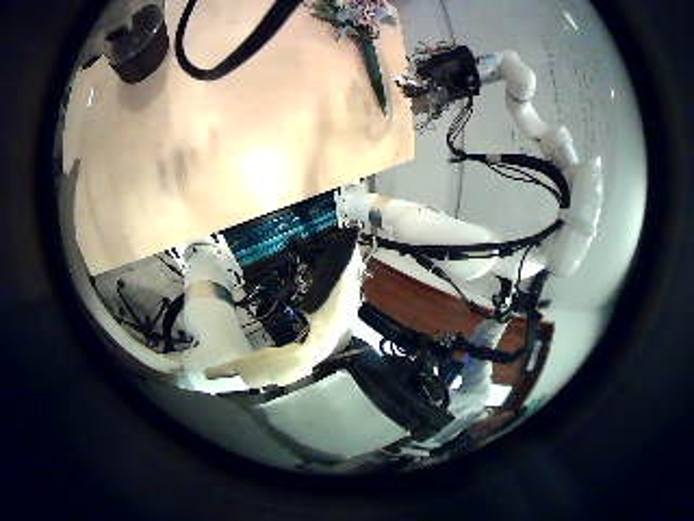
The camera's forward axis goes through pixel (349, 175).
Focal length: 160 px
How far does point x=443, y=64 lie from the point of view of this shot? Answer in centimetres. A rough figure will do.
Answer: 31 centimetres
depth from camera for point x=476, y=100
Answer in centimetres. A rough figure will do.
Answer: 78 centimetres
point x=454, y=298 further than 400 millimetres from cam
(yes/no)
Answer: yes
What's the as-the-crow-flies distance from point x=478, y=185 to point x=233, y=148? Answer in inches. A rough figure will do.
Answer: 49 inches
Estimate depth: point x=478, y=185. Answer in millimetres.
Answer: 903 millimetres
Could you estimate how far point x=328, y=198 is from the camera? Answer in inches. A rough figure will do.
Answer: 19 inches
